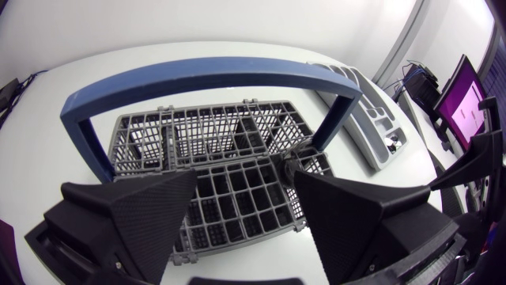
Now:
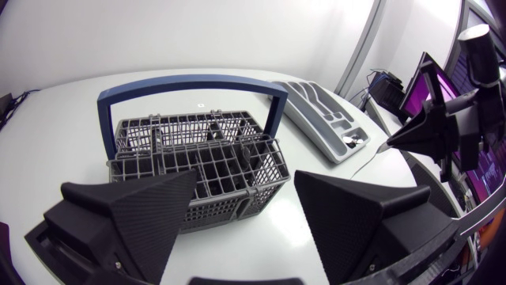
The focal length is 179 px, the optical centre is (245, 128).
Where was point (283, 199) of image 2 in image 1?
hidden
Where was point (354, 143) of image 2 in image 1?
[394, 146]
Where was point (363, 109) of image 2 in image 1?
[396, 102]
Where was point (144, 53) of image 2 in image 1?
[163, 24]
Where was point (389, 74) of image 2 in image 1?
[426, 69]
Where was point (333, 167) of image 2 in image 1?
[373, 174]
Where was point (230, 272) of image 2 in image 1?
out of view
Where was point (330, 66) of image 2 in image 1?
[369, 51]
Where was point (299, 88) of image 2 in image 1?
[341, 74]
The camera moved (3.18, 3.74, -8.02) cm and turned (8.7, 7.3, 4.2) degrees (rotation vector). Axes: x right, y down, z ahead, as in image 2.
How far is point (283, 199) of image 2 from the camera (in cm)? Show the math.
Same point in image 1: hidden, so can't triangulate
Depth ≈ 33.0 cm
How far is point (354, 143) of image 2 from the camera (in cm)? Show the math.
Same point in image 1: (394, 146)
Lens distortion: too large to triangulate
Depth ≈ 50.6 cm
